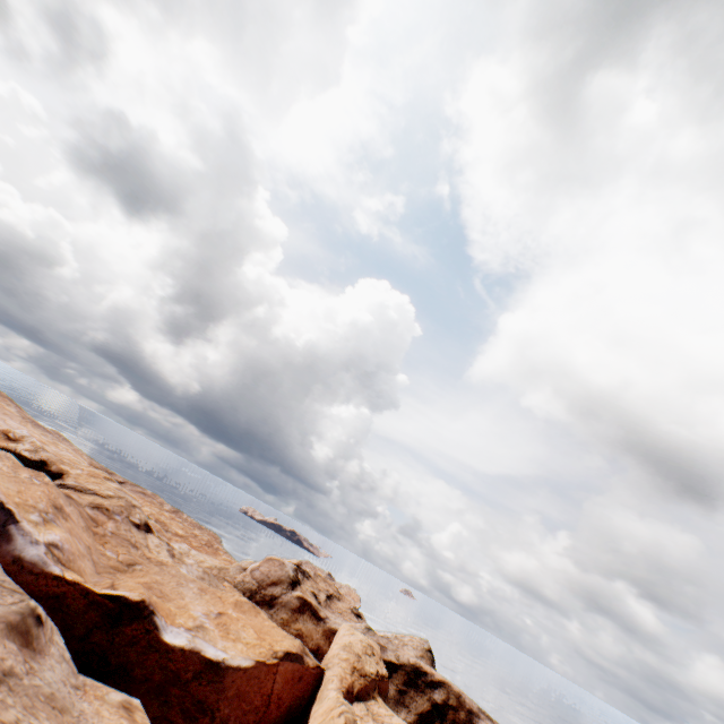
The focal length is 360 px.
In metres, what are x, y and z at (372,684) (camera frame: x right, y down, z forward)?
(0.86, 25.94, 29.08)

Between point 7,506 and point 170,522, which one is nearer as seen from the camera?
point 7,506

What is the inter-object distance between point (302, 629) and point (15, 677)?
1306 inches

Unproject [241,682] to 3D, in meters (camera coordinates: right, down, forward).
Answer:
(-6.99, 18.60, 21.00)

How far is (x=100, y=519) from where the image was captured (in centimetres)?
2738

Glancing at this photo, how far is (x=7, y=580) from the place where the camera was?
14391 mm

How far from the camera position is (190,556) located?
44.2m

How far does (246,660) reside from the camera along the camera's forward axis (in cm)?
2150

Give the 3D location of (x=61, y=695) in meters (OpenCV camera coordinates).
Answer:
(-10.21, 11.32, 12.30)

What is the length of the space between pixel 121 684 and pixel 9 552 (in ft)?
29.5

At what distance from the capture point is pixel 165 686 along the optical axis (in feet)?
62.7

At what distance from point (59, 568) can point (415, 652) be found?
3808 cm

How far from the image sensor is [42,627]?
43.6ft

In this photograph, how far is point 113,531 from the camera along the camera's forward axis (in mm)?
27875

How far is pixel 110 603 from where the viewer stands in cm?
1864

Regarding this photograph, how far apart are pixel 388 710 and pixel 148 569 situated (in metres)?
21.0

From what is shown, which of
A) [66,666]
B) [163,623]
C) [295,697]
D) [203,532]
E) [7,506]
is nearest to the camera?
[66,666]

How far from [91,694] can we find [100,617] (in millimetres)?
6218

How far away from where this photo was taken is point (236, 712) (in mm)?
21188

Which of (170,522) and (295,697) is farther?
(170,522)

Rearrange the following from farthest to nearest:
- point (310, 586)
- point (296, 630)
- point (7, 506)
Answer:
point (310, 586), point (296, 630), point (7, 506)

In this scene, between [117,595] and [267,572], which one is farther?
[267,572]

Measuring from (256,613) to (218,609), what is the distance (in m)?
4.44
